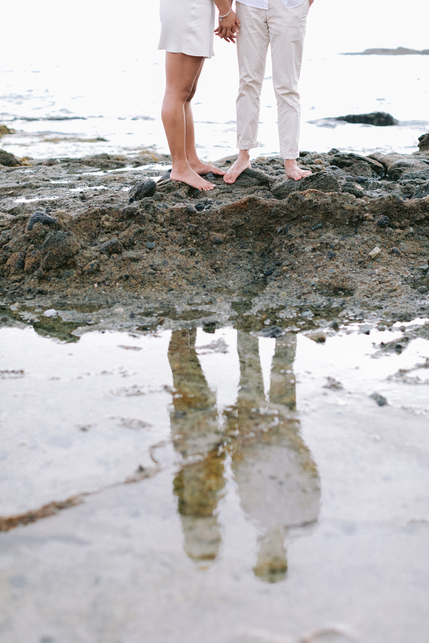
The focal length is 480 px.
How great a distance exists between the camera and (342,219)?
2.62 m

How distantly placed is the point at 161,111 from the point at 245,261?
118cm

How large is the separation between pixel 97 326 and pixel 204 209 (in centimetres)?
105

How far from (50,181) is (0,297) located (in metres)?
2.14

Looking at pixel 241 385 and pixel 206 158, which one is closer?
pixel 241 385

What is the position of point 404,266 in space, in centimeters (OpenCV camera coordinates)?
(95, -28, 239)

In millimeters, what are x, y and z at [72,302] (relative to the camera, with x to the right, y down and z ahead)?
(-671, -89, 2252)

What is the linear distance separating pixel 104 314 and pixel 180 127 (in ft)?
4.71

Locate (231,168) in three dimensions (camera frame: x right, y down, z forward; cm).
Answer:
(11, -104, 323)

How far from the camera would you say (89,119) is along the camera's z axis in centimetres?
1022

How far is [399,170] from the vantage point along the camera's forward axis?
3723 millimetres

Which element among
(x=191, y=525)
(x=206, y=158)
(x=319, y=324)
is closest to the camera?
(x=191, y=525)

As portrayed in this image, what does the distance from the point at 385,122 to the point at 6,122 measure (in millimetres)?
7835

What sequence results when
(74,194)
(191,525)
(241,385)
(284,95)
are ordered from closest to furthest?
(191,525) → (241,385) → (284,95) → (74,194)

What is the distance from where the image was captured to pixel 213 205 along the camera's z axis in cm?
279

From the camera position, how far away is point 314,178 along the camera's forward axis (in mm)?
2842

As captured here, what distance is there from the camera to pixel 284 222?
104 inches

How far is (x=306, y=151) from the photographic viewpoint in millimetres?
4223

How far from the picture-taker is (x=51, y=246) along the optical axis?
95.3 inches

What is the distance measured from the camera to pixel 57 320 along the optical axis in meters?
2.10

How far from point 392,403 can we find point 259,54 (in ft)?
7.79

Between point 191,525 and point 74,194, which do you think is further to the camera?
point 74,194

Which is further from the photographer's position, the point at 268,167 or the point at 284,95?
the point at 268,167
